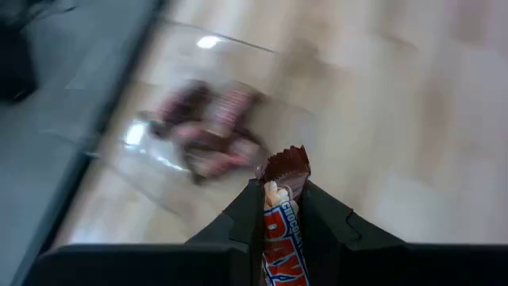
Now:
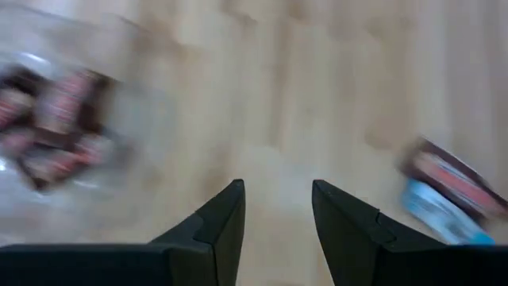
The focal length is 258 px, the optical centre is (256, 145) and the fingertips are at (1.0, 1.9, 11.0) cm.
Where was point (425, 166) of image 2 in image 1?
out of view
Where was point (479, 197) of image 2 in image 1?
out of view
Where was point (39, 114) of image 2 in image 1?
[205, 119]
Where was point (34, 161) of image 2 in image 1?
[196, 159]
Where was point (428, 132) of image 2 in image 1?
out of view
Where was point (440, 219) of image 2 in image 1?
out of view
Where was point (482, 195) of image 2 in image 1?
out of view
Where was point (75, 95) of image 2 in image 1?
[235, 106]
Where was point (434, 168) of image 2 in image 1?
out of view
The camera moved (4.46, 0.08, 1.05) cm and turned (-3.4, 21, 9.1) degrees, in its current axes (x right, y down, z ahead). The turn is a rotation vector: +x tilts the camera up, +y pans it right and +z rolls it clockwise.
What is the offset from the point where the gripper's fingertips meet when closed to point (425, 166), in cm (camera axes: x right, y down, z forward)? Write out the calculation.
In image 1: out of view, so can't triangulate
Depth by eye ≈ 24.6 cm
Right of the camera ≈ 16.3 cm
Down from the camera ≈ 2.0 cm
From the fingertips = (right, down, depth) - fingertips = (16.3, 2.0, 24.6) - (1.0, 1.9, 11.0) = (15.3, 0.1, 13.6) cm
Between the fingers? no
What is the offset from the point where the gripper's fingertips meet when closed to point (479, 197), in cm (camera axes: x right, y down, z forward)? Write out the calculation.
In image 1: out of view, so can't triangulate
Depth by eye ≈ 23.1 cm
Right of the camera ≈ 20.3 cm
Down from the camera ≈ 4.7 cm
From the fingertips = (right, down, depth) - fingertips = (20.3, 4.7, 23.1) - (1.0, 1.9, 11.0) = (19.3, 2.8, 12.1) cm
Between the fingers? no
